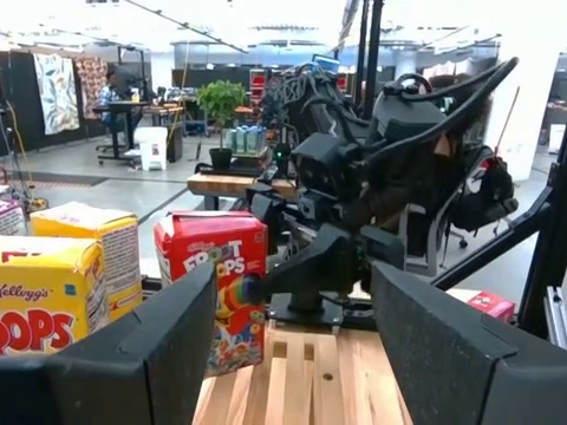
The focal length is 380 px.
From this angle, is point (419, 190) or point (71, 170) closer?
point (419, 190)

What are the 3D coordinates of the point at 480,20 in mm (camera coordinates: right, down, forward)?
(2339, -2287, 4658)

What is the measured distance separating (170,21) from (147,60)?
0.644 meters

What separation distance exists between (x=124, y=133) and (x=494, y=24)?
520.0 centimetres

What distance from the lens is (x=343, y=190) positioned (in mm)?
337

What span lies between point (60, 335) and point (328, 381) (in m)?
0.197

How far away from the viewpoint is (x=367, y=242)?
0.304 m

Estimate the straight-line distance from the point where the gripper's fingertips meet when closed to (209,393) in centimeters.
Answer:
21.6

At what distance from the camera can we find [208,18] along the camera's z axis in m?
5.190

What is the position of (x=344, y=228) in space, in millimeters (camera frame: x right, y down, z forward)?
(52, 14, 336)

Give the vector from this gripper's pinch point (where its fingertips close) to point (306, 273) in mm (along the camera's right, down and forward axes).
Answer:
(13, 28, 195)

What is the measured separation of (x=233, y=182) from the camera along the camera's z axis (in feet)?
5.474

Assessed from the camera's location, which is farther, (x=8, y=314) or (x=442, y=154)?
(x=442, y=154)

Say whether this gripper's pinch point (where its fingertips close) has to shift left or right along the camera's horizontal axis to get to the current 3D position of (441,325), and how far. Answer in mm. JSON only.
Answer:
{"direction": "right", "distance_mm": 25}

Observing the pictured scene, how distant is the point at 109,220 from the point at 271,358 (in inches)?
6.88

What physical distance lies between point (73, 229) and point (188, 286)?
0.221m

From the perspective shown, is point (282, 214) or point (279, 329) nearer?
point (282, 214)

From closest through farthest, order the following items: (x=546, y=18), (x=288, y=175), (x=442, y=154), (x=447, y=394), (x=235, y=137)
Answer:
(x=447, y=394) < (x=442, y=154) < (x=288, y=175) < (x=235, y=137) < (x=546, y=18)

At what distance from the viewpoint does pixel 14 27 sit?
452.5 centimetres

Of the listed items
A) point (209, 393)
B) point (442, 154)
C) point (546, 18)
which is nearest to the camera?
point (209, 393)

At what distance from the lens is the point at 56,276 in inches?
8.36

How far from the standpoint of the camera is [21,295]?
0.215 meters

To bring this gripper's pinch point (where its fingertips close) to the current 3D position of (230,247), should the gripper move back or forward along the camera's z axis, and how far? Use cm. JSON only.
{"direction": "forward", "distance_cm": 16.9}

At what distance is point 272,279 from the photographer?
0.297m

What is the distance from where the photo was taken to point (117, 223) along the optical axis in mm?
279

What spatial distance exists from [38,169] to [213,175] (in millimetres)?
4247

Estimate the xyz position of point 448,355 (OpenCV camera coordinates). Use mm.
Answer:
(31, 27, 72)
